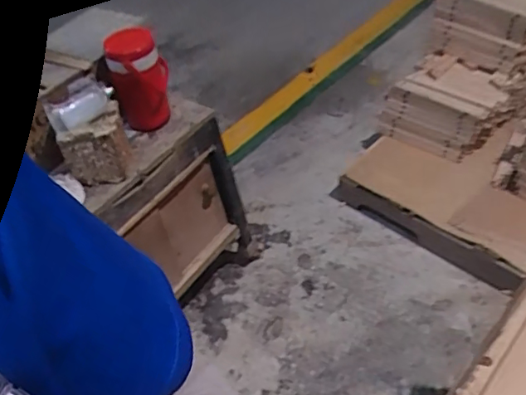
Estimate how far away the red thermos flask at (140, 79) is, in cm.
121.7
